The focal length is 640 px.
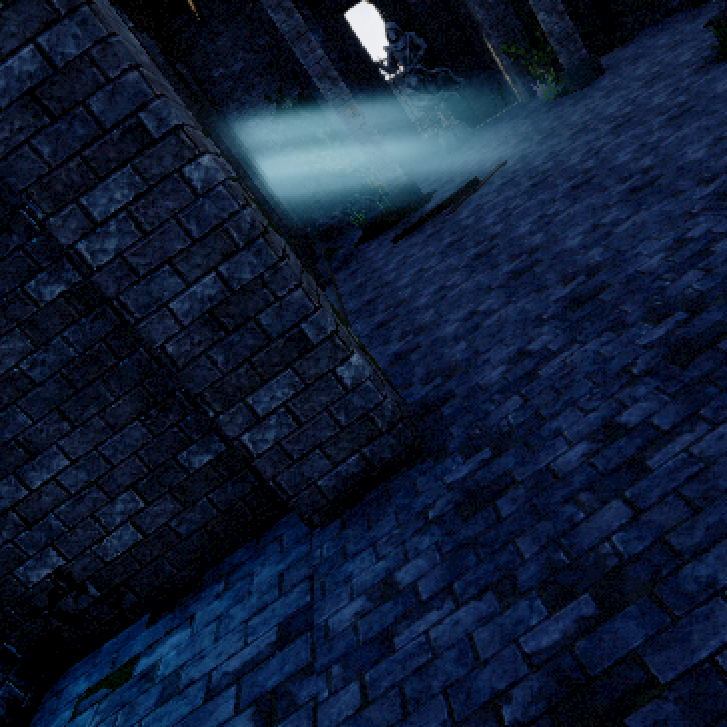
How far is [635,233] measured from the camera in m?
5.39

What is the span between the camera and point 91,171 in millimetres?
3836

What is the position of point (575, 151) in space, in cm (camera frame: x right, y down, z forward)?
(324, -324, 936)

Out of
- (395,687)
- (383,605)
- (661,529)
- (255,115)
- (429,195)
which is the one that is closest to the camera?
(661,529)

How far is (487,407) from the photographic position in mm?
4499

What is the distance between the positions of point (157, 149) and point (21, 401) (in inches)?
82.6

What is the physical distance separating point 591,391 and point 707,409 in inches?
33.1

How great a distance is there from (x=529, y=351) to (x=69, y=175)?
10.8 feet

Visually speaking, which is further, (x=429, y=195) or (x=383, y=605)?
(x=429, y=195)

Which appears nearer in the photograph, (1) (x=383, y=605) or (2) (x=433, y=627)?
(2) (x=433, y=627)

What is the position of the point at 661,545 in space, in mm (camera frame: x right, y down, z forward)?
(1240, 748, 2576)

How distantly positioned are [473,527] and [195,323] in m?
2.12

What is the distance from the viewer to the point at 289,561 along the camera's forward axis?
451cm

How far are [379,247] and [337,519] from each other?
907 cm

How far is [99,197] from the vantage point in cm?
388

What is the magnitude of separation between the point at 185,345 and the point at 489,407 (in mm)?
2084

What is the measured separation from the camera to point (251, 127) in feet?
59.9

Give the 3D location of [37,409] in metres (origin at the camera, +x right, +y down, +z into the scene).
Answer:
(-2.26, 0.31, 4.72)

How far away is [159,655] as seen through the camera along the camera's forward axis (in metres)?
4.62

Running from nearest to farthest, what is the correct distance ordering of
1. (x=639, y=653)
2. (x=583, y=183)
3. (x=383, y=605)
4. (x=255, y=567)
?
(x=639, y=653)
(x=383, y=605)
(x=255, y=567)
(x=583, y=183)

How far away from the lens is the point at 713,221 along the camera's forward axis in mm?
4643

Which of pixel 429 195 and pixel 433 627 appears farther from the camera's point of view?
pixel 429 195

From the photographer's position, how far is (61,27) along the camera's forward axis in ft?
11.9
